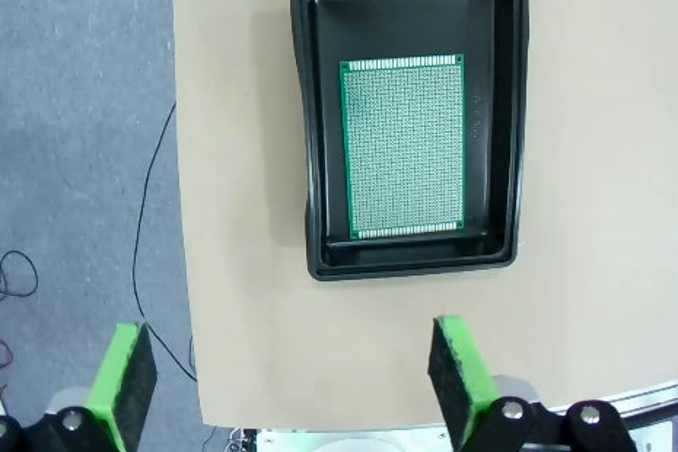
Q1. What distance is the perforated green board from the camera at?
A1. approx. 32.4 centimeters

Q2. I'm about to grab the perforated green board. How wide is it?
A2. approx. 7.9 centimeters

Q3. The length of the perforated green board is what?
A3. approx. 11.8 centimeters

